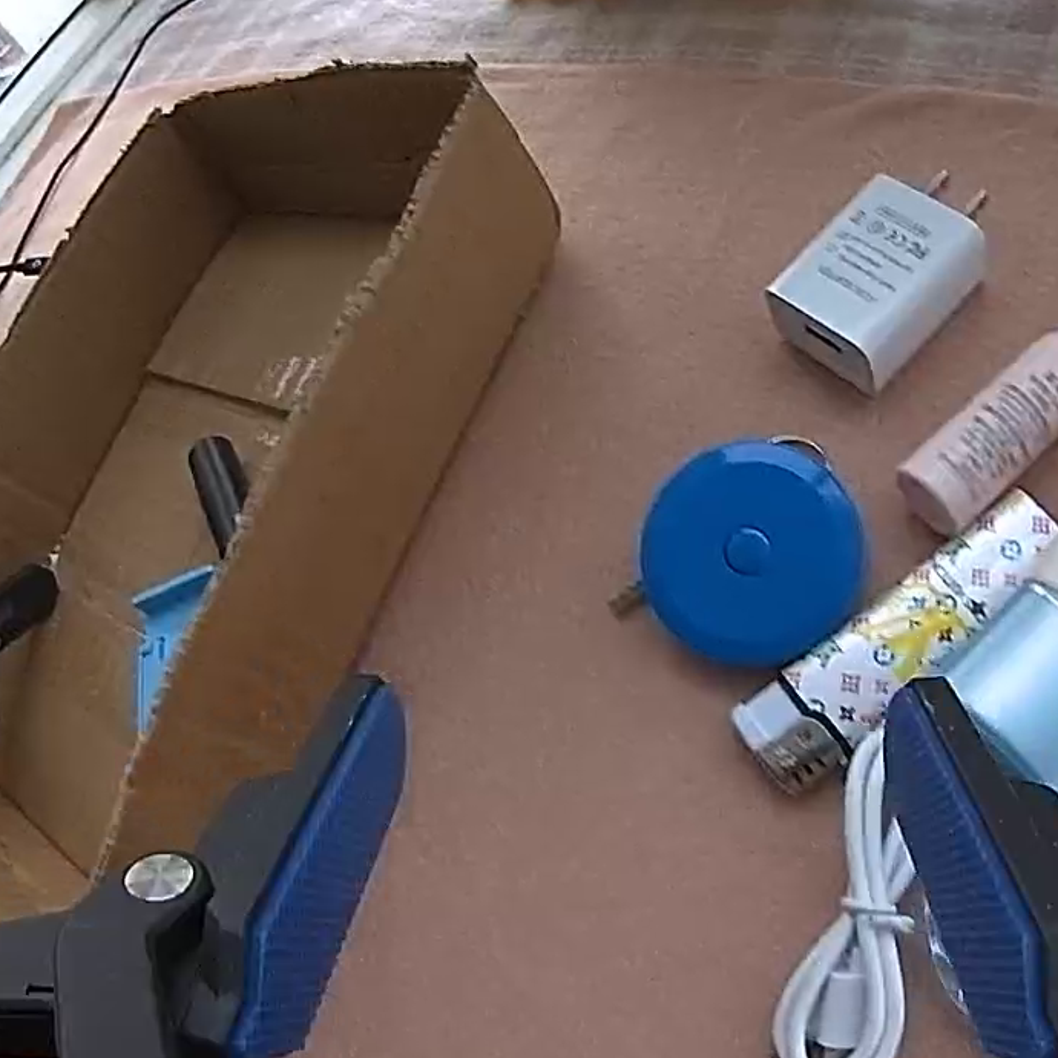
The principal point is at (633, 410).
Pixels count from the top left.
Give the 3D coordinates of the white charger relative to the camera origin, in millimeters, with the axis convention x right, y down, z forward.
(62, -46, 220)

Express the location of the round blue tape measure relative to the camera as a 3D vector in millimeters, with the axes being x right, y down, z forward.
(24, 21, 203)

